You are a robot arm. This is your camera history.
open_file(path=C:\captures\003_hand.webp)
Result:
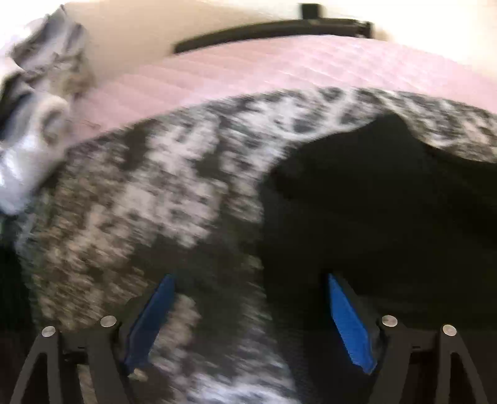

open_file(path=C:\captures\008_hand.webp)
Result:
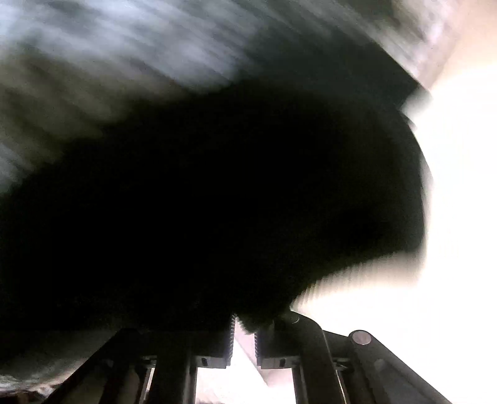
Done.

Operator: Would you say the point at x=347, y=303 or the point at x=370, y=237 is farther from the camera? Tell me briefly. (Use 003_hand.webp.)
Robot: It would be the point at x=370, y=237.
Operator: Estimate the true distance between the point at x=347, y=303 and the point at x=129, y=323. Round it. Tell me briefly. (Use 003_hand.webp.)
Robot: approx 0.11 metres
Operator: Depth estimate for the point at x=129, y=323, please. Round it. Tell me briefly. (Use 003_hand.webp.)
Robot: It's 0.06 metres away.
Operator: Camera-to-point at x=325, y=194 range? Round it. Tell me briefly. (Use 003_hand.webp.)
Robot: Looks like 0.13 metres.
